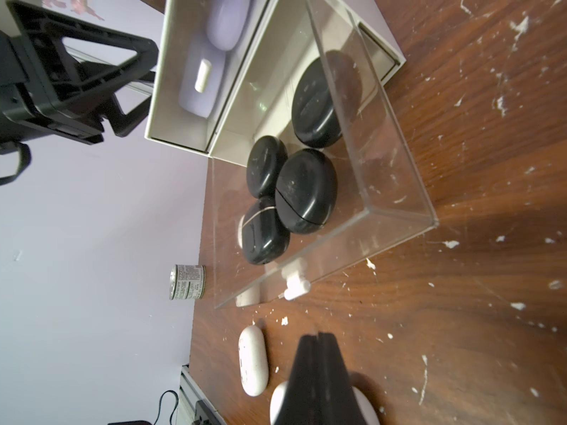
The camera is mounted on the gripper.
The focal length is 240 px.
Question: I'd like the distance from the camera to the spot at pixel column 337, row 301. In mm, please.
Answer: Approximately 196 mm.

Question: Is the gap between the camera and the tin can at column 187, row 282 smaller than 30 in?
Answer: Yes.

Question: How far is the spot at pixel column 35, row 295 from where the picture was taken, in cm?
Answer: 56.3 cm.

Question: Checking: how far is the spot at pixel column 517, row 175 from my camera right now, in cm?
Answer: Roughly 10.3 cm.

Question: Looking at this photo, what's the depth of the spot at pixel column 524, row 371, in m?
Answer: It's about 0.092 m away.

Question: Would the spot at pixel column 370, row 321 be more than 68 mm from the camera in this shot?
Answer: Yes.

